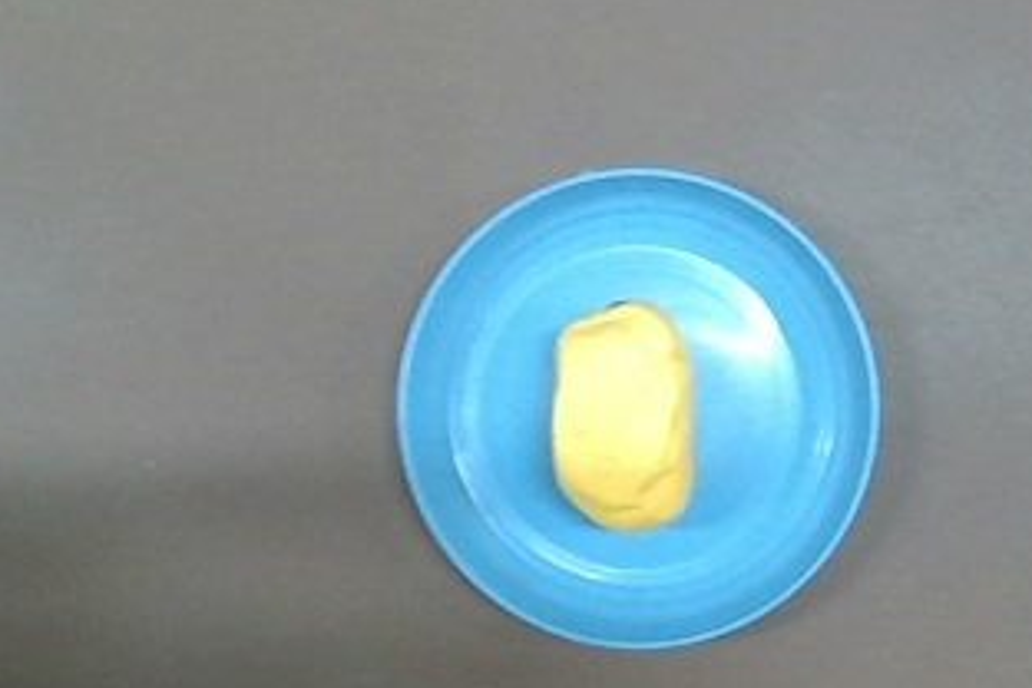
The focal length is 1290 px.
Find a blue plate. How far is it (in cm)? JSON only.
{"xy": [785, 375], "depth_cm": 53.6}
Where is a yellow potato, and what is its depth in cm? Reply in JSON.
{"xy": [626, 372], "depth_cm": 49.7}
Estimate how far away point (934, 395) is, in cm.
54.3
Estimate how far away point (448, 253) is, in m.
0.546
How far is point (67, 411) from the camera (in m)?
0.559
